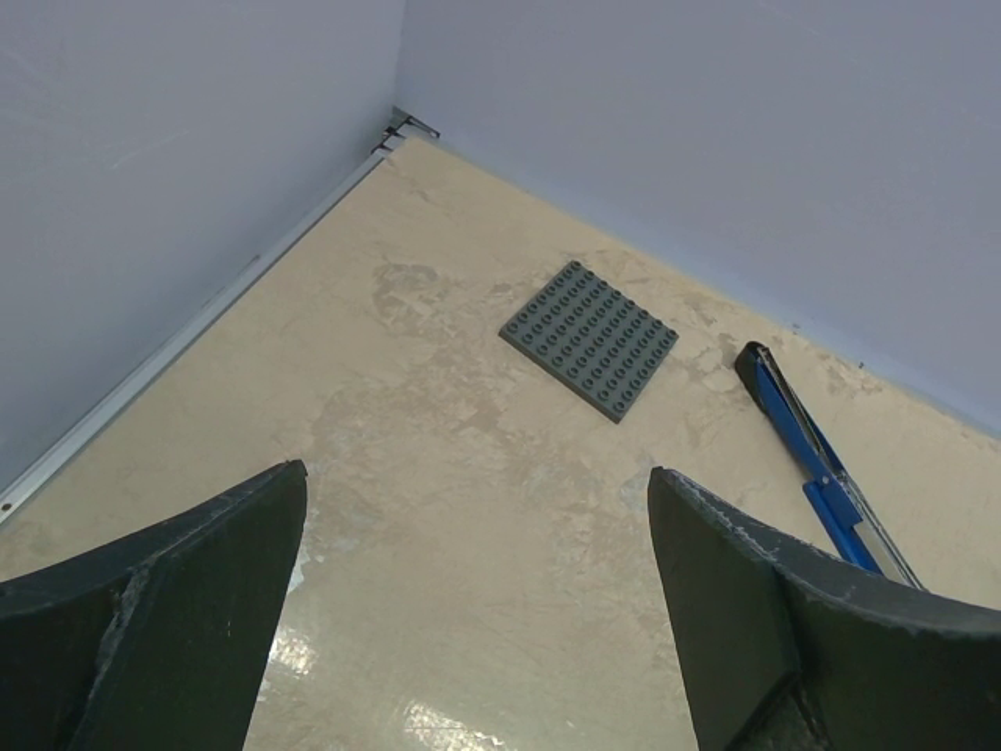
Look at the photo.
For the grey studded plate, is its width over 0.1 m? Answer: Yes.
